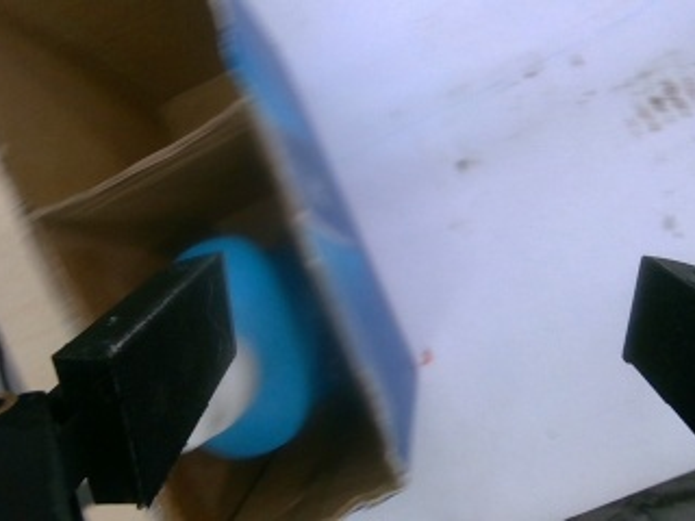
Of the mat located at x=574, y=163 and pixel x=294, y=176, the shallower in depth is pixel x=294, y=176.
